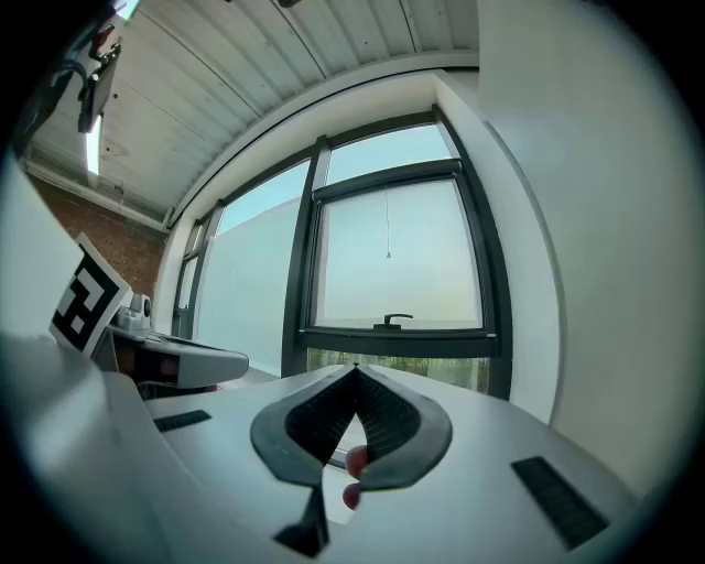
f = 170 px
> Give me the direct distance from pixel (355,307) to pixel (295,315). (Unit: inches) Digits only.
11.6
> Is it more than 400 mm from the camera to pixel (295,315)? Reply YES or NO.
YES
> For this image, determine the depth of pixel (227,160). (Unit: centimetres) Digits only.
126.8
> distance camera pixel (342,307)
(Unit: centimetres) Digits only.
81.9
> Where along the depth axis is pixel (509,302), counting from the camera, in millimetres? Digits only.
460
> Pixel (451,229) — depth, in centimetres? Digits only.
70.8
